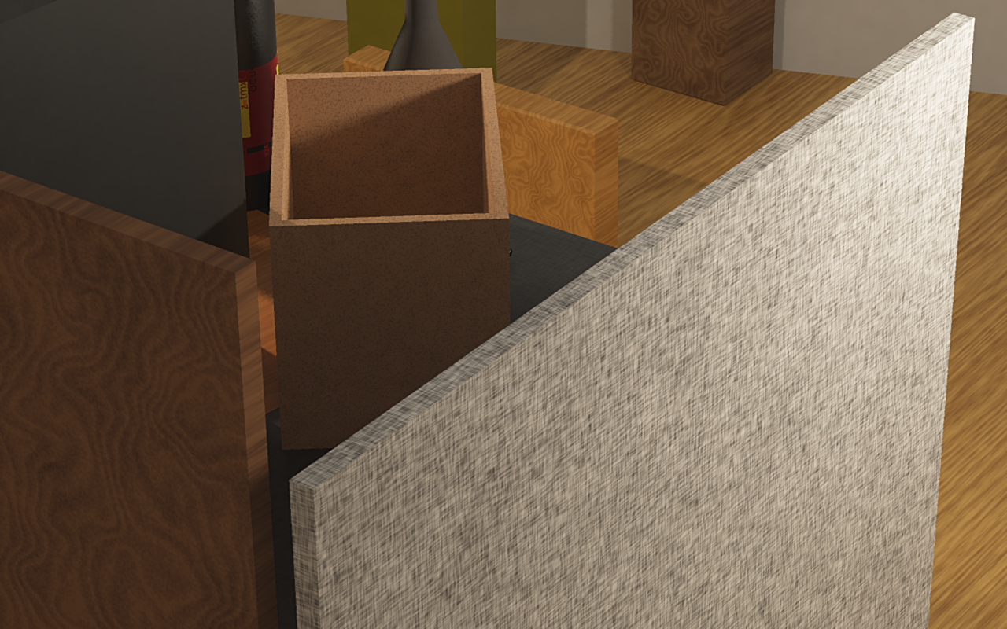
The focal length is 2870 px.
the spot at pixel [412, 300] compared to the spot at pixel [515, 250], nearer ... the spot at pixel [412, 300]
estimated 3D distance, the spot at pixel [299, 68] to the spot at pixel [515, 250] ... 2.26 m
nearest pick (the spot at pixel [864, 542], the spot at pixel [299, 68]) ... the spot at pixel [864, 542]
